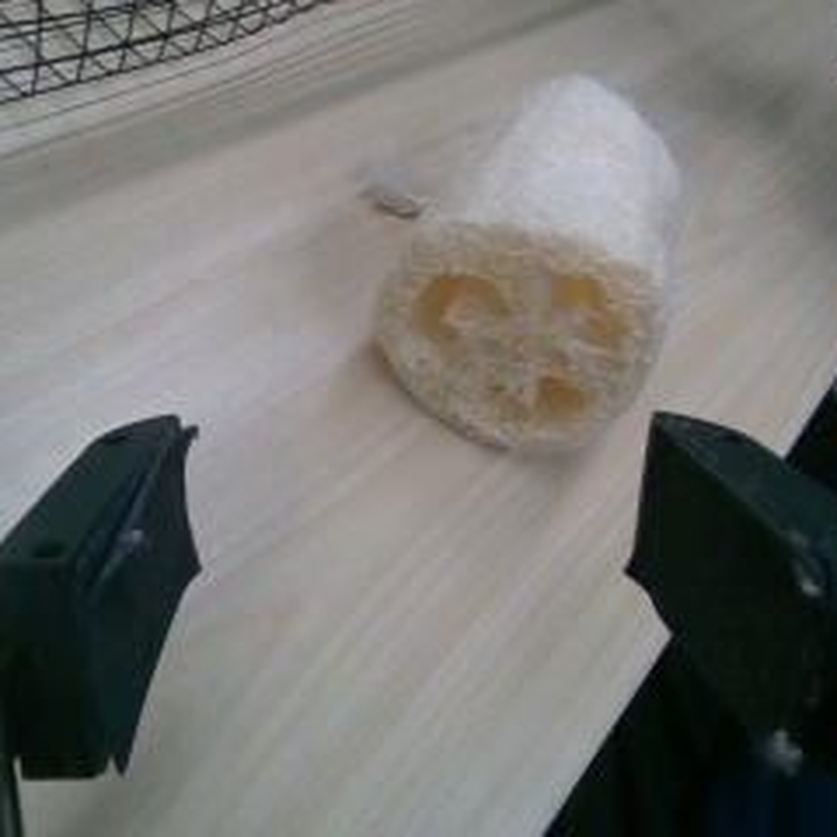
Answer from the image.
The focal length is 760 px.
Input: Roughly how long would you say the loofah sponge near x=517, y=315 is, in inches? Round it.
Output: I'd say 4 in.
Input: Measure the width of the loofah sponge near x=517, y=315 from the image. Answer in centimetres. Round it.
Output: Best guess: 6 cm.
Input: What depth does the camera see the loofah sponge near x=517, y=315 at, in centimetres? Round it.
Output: It's about 16 cm away.
